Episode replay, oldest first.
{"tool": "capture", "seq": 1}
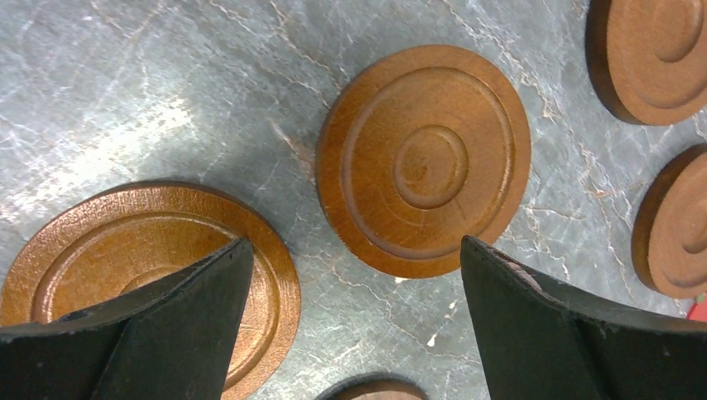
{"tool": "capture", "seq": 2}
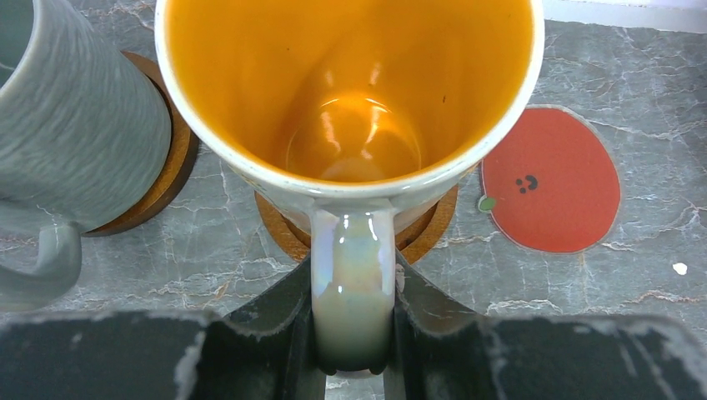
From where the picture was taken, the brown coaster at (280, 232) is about 18.5 centimetres away.
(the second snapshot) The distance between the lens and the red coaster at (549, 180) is 20.4 centimetres.
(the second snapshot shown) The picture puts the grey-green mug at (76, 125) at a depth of 13.6 centimetres.
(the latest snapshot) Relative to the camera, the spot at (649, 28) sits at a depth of 22.6 centimetres.
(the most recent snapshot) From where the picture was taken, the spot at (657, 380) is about 3.1 centimetres away.
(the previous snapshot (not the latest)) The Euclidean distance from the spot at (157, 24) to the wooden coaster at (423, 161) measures 12.1 centimetres.
